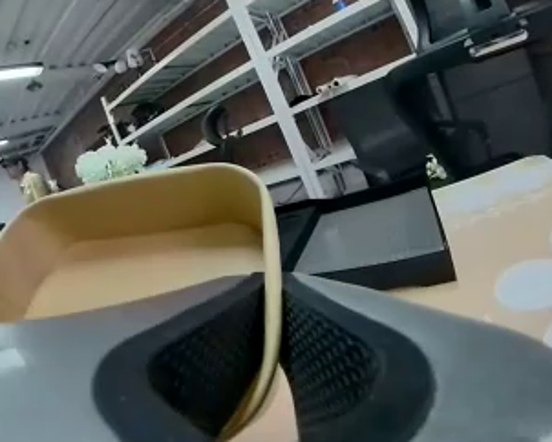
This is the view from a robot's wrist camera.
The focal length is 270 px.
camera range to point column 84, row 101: 3.54 metres
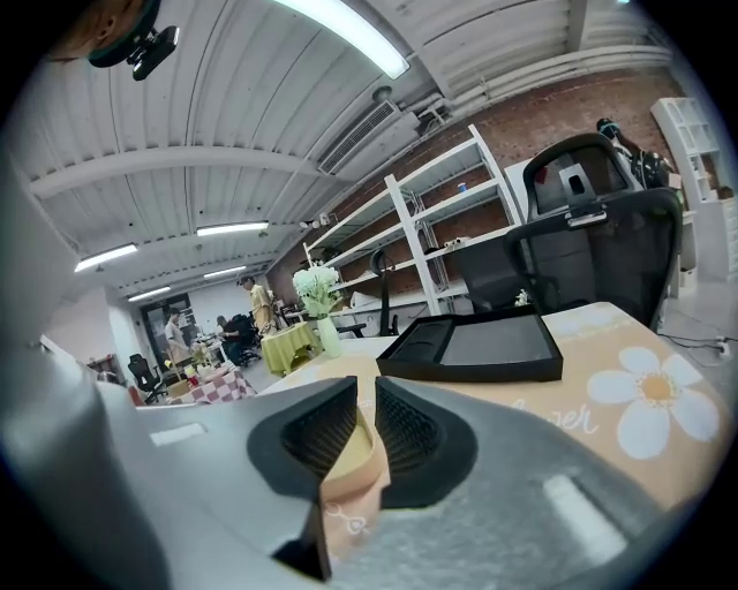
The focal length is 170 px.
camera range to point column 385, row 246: 2.70 metres
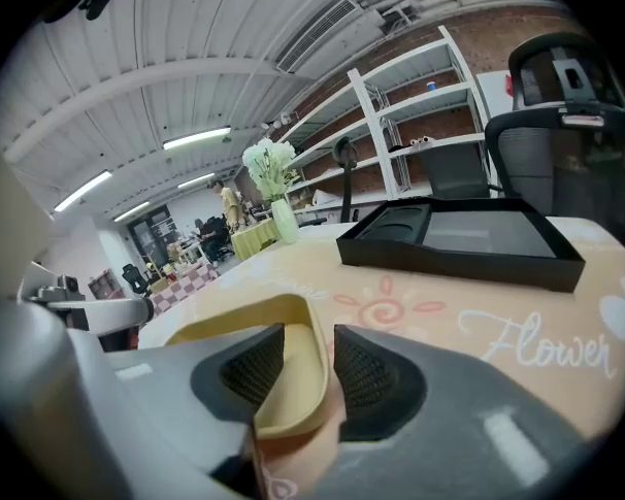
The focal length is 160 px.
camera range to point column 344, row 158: 0.78 metres
